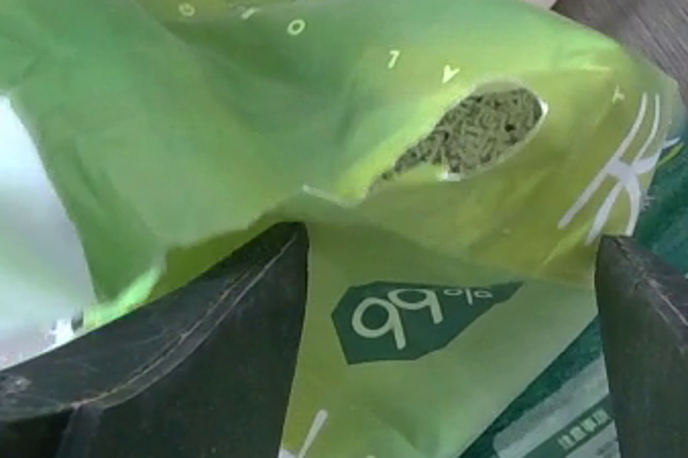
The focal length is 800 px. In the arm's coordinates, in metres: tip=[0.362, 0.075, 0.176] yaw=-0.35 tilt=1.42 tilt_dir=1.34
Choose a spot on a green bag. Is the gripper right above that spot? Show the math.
Green bag: at (86, 80)
Where the gripper would land: (448, 252)
Error right in the image ≈ -0.024 m
Error up in the image ≈ 0.014 m
Image right, in the arm's axes = (cos(yaw), sin(yaw)) = (cos(-0.35), sin(-0.35)) = (0.939, -0.343)
Image up, in the arm's axes = (-sin(yaw), cos(yaw)) = (0.343, 0.939)
Move = error right * image right + error up * image up = -0.024 * (0.939, -0.343) + 0.014 * (0.343, 0.939) = (-0.018, 0.021) m
Target = tip + move = (0.362, 0.075) + (-0.018, 0.021) = (0.344, 0.096) m
Distance to move = sqrt((-0.018)^2 + 0.021^2) = 0.028 m
Lined up (within 0.02 m)? 0.028 >= 0.02, so no
